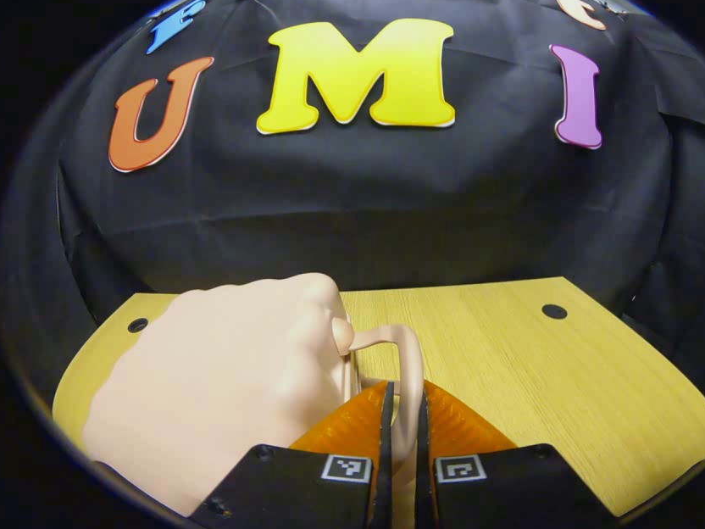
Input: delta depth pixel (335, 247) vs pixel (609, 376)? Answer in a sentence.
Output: Pixel (335, 247) is farther from the camera than pixel (609, 376) by 249 millimeters.
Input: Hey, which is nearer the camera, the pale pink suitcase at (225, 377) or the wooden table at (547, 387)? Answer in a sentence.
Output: In the comparison between the pale pink suitcase at (225, 377) and the wooden table at (547, 387), the closer to the camera is the pale pink suitcase.
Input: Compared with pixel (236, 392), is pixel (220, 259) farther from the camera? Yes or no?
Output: Yes.
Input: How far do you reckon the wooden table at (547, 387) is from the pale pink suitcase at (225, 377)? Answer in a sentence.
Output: In the real scene, the wooden table at (547, 387) and the pale pink suitcase at (225, 377) are separated by 328 millimeters, point to point.
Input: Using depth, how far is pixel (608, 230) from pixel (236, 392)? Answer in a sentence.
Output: The segment joining pixel (608, 230) and pixel (236, 392) has a length of 723 millimeters.
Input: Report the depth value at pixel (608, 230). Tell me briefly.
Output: Pixel (608, 230) sits 400 millimeters from the camera.
